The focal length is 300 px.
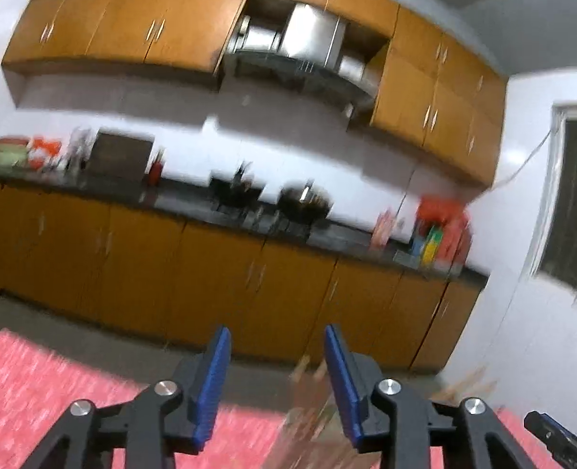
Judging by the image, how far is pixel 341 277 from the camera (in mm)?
1488

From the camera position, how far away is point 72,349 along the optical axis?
1076mm

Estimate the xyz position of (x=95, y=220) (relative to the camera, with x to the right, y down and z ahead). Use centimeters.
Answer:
(-91.4, -8.4, 118.4)

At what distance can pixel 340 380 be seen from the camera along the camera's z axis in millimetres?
85

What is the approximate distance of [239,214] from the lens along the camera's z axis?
1.500m

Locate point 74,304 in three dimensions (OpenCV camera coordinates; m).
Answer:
(-1.145, 0.351, 1.240)

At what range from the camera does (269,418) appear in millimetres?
410

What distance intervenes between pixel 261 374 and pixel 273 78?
5.597 feet

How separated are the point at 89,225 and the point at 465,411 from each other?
151.0cm

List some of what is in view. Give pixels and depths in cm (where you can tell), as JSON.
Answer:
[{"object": "red floral cloth", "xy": [40, 408]}, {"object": "perforated metal utensil holder", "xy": [317, 461], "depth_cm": 25.3}]

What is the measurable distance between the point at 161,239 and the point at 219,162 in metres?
0.728

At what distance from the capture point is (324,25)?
1.443m

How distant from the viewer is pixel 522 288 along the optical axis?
1397 mm

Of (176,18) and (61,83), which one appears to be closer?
(176,18)

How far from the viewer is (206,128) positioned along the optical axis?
1745 millimetres

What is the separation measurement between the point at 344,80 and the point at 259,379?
5.439 feet

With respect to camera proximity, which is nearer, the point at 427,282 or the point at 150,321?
the point at 150,321

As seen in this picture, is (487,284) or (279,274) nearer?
(279,274)
